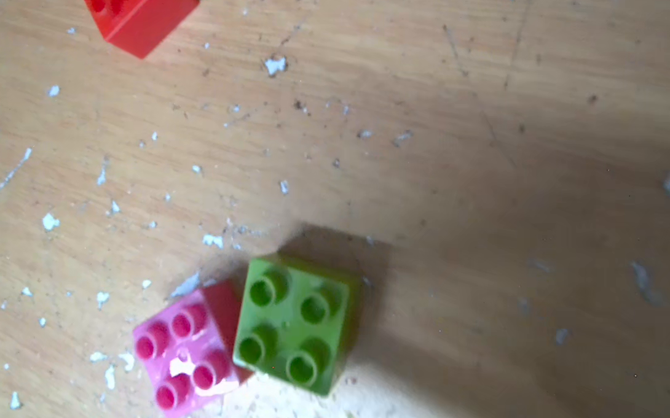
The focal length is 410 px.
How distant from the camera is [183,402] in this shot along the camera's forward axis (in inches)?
5.00

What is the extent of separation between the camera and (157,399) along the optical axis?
125mm

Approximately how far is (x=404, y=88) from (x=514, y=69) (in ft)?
0.10

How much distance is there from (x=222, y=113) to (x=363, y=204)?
0.197 ft

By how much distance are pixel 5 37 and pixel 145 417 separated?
0.556 feet

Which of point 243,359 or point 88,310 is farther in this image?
point 88,310

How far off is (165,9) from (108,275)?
3.88 inches

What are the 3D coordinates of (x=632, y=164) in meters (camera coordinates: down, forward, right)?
(-0.011, 0.120, 0.077)

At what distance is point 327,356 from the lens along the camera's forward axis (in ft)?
0.38

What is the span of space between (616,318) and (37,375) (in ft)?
0.70

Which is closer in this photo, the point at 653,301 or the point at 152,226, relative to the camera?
the point at 653,301

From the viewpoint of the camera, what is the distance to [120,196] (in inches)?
6.19

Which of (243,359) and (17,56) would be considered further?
(17,56)

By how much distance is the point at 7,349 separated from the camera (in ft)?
0.56

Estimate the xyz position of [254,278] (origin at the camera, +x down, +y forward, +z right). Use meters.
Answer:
(0.019, 0.118, -0.024)

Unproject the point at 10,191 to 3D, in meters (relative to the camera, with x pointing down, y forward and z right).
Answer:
(-0.007, 0.171, -0.148)

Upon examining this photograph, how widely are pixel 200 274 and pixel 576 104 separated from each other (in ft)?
0.42

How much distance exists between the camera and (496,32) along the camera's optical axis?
12.8 cm

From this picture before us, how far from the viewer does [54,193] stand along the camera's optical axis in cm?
16.5

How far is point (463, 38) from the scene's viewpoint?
13.0 cm

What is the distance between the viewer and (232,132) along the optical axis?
14.7 centimetres
